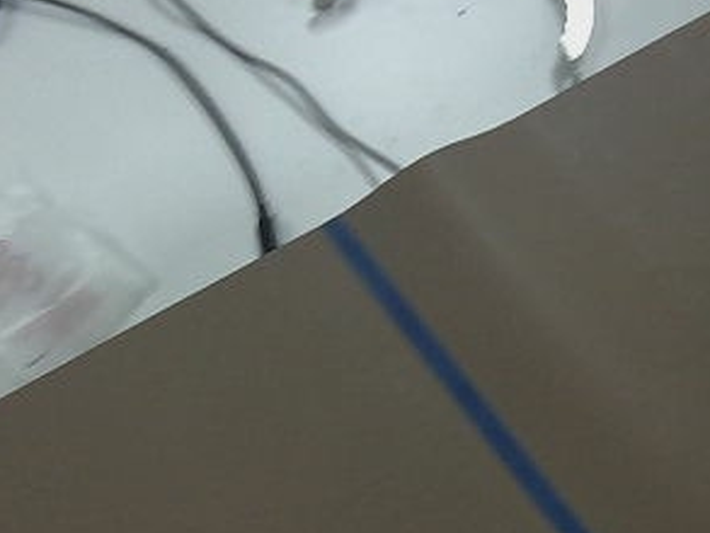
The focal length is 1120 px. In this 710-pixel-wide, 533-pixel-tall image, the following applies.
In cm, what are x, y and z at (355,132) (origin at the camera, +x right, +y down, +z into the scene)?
(0.0, -7.9, 67.0)

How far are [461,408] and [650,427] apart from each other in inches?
3.06

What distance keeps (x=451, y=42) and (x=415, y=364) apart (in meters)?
0.310

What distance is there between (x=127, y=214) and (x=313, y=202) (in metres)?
0.103

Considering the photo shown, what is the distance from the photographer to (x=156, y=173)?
0.647 m

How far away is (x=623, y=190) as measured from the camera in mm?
492

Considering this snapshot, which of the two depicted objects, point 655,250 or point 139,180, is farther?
point 139,180

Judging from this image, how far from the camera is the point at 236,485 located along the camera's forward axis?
43.4 cm

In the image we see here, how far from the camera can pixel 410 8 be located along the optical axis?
2.346 feet

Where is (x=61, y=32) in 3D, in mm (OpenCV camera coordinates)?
(-172, -138, 687)

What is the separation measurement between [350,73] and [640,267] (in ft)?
0.895

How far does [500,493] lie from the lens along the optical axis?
43.5cm

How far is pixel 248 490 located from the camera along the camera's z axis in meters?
0.433

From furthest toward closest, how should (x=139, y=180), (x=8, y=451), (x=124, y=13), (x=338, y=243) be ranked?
(x=124, y=13)
(x=139, y=180)
(x=338, y=243)
(x=8, y=451)

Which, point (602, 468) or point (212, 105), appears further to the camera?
point (212, 105)

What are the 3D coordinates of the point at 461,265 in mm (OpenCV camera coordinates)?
(45, -1, 475)

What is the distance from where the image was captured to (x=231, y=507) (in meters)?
0.431

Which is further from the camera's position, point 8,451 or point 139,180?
point 139,180

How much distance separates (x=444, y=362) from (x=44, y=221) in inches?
10.82

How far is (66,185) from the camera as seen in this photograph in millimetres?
639

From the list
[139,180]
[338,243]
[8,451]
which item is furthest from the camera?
[139,180]

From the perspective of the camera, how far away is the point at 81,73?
2.209ft

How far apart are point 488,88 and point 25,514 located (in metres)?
0.392
